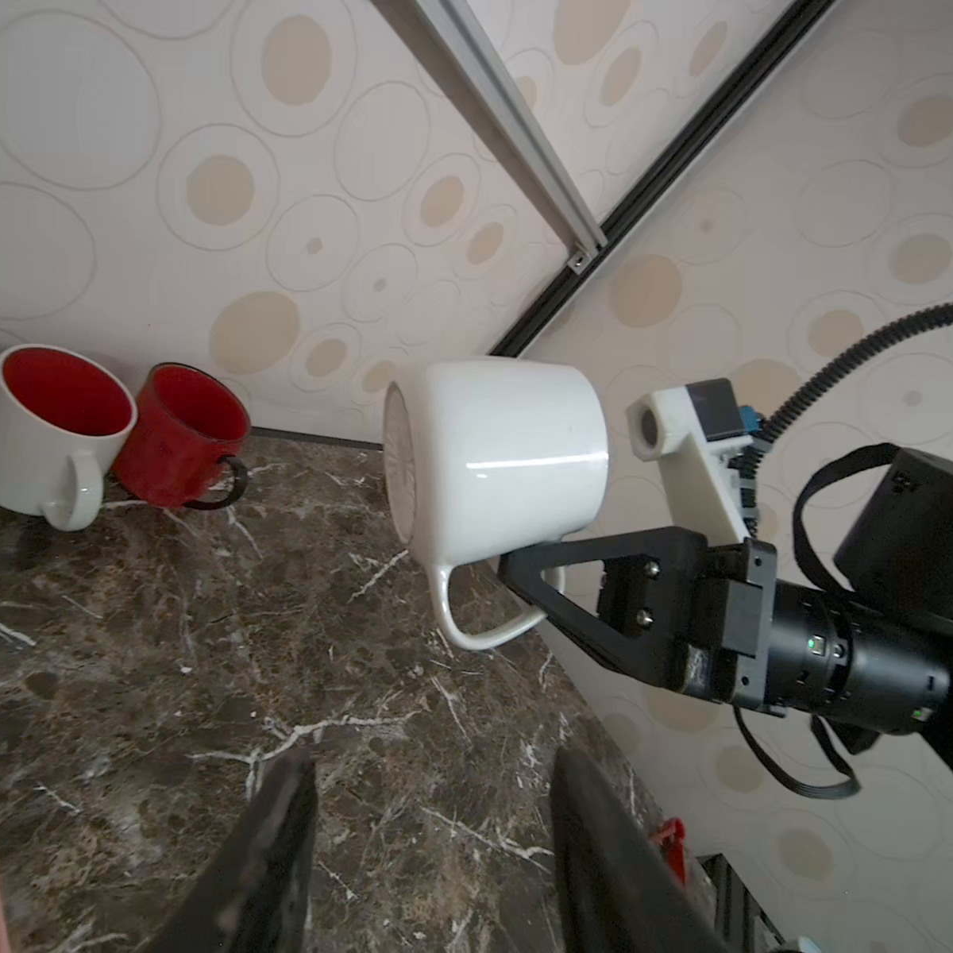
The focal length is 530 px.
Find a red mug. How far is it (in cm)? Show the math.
Location: (180, 445)
Edges: (161, 506), (209, 375)
Size in pixels = √((209 − 161)² + (506 − 375)²) = 140 px
Actual size ≈ 11.5 cm
Depth = focal length × actual size / size in pixels = 530 × 11.5 / 140 = 43.5 cm
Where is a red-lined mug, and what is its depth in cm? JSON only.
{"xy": [49, 437], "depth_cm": 33.2}
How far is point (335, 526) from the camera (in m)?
0.616
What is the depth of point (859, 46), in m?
0.677
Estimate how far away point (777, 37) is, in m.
0.705
